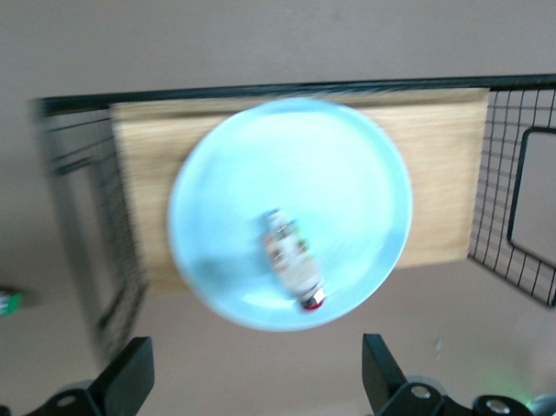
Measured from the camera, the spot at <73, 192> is 41.4 cm away.
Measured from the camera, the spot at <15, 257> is 42.6 cm away.
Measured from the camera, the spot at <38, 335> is 46.1 cm away.
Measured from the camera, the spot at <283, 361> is 53.6 cm away.
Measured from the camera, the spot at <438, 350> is 57.6 cm away.
